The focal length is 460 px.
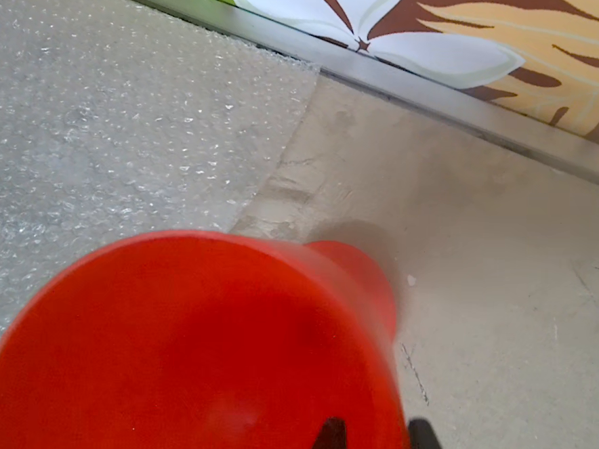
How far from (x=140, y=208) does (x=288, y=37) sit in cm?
15.7

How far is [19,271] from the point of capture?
1.001ft

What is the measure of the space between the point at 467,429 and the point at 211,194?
193mm

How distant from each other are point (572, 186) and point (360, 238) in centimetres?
13.3

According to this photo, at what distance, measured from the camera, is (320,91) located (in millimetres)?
307

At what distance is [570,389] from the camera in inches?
8.91

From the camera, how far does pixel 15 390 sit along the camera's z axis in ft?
0.32

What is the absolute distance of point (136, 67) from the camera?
338 millimetres

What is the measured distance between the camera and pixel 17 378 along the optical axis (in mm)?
99

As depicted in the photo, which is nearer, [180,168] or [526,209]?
[526,209]

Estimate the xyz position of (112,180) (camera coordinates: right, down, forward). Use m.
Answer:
(-0.115, -0.028, 0.313)

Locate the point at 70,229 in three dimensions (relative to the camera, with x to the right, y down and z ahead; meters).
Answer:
(-0.136, 0.001, 0.308)

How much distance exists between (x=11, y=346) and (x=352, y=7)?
0.899 feet

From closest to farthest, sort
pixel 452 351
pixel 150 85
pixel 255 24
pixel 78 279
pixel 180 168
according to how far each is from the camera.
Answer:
pixel 78 279 < pixel 452 351 < pixel 180 168 < pixel 150 85 < pixel 255 24

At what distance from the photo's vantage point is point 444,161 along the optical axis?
0.28 meters

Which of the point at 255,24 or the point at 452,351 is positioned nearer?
the point at 452,351

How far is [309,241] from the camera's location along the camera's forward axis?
277 mm

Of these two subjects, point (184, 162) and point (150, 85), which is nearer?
point (184, 162)

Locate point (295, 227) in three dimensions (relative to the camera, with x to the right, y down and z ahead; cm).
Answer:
(0.0, 0.1, 28.1)

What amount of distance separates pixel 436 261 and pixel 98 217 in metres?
0.21

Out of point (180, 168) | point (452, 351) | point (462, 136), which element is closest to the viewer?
point (452, 351)

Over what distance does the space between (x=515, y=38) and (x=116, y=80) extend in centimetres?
26.8

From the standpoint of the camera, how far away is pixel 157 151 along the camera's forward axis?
12.35 inches
